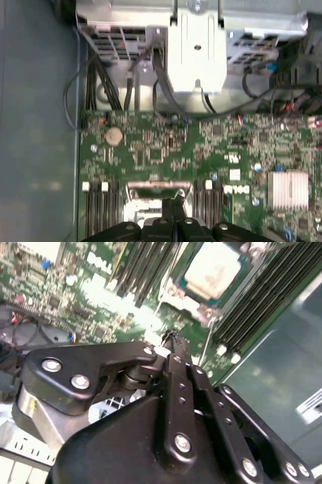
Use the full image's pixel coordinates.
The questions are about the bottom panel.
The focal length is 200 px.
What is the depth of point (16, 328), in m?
0.23
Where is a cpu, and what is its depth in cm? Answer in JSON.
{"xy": [214, 267], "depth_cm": 19.1}
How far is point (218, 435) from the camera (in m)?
0.08
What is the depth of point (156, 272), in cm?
20.1
